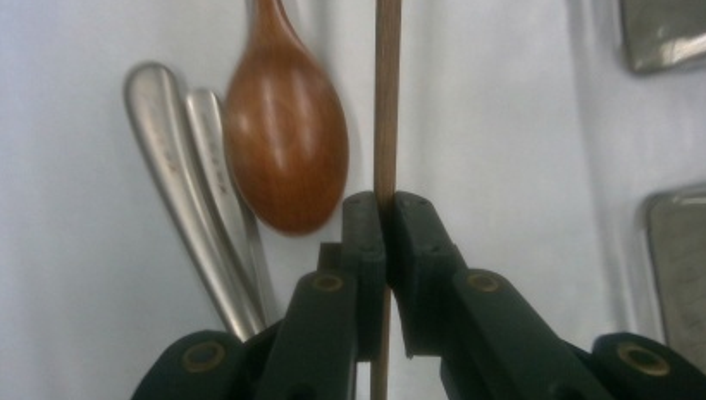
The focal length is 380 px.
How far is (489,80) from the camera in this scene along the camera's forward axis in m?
0.151

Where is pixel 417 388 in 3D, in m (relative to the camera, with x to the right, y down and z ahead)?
(0.026, 0.076, 0.150)

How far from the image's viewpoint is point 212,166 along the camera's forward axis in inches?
5.15

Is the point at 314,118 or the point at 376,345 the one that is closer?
the point at 376,345

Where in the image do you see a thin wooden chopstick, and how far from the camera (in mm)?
(386,93), 84 mm

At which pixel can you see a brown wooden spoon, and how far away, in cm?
[288, 154], 11.4 cm

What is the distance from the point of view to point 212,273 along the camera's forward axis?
0.416ft

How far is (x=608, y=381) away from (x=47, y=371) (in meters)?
0.166

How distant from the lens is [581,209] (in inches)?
6.28

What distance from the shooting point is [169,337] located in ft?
0.445

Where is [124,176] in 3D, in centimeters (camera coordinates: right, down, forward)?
(-8.1, -0.8, 13.1)

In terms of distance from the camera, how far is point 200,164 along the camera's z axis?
13.0 cm

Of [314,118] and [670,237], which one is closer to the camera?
[314,118]

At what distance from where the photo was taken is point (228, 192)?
132 mm

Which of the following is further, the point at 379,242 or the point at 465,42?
the point at 465,42

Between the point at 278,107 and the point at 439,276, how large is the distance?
72 millimetres

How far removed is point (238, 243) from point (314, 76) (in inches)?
2.50

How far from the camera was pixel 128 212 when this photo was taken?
0.432 ft
